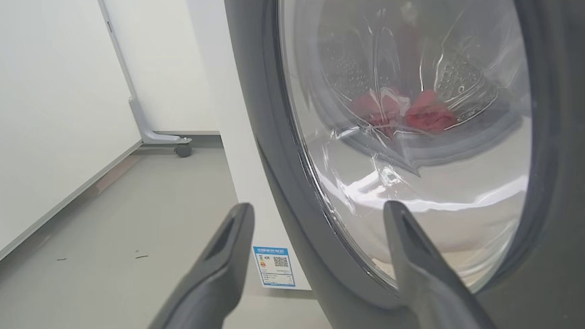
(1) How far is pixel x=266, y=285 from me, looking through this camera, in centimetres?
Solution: 62.2
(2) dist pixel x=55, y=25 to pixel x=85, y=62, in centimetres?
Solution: 12.4
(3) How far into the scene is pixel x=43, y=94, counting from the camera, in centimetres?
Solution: 84.9
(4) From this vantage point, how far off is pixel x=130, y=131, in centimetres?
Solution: 115.3
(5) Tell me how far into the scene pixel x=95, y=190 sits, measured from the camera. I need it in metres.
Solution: 1.078
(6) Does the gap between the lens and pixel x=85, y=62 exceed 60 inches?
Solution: no
